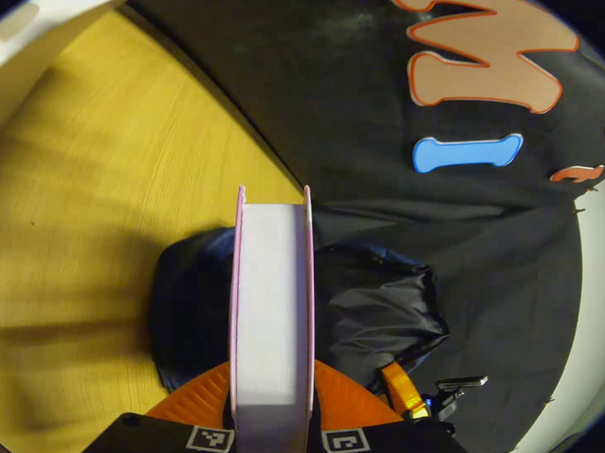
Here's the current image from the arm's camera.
What's the depth to the book seen at (271,339) in mm? Reply in plain English.
Answer:
Seen from the camera, the book seen at (271,339) lies at a depth of 88 mm.
Can you tell how far point (294,248) is from the camera in mm? Reply in plain English.
Answer:
From the lens, point (294,248) is about 105 mm away.
What depth would a depth sensor at the camera report for point (292,258) in mm? Reply in plain English.
Answer:
The image puts point (292,258) at a depth of 103 mm.
Tell me the distance between the camera and point (260,425). In mm, please. Reply in plain English.
Answer:
From where the picture was taken, point (260,425) is about 72 mm away.
What is the distance between the camera and point (291,302) in mm? Reply in plain English.
Answer:
From where the picture was taken, point (291,302) is about 96 mm away.
depth from camera for point (254,342)
In mm, please. Reply in plain English.
Answer:
The distance between the lens and point (254,342) is 87 mm.
